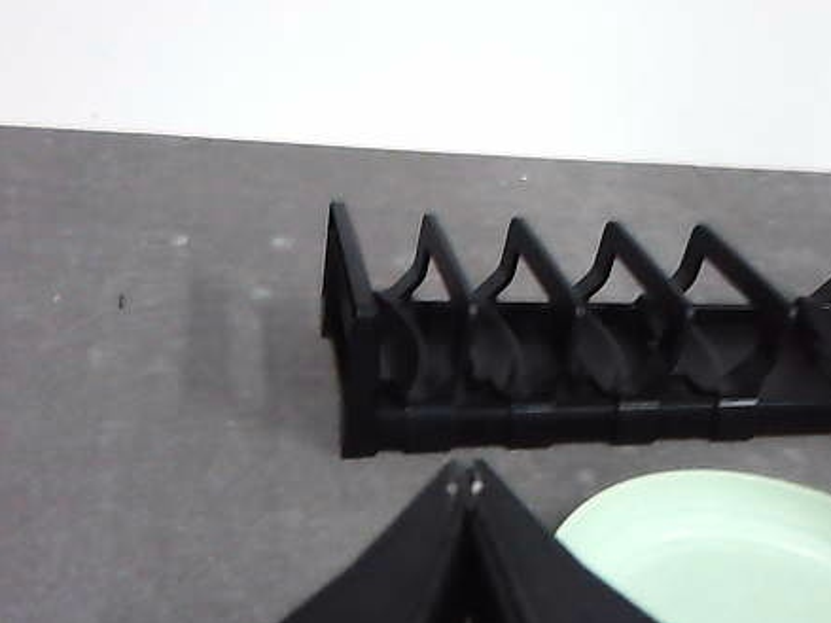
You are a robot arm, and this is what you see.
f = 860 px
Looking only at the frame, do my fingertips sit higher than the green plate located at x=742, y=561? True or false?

true

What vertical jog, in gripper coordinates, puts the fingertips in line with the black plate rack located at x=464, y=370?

109 mm down

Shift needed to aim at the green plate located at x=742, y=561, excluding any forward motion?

120 mm to the right, 159 mm down

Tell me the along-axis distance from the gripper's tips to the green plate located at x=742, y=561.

198 mm

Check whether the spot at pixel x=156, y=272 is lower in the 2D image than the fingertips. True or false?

false

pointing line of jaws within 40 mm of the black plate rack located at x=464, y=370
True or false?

false

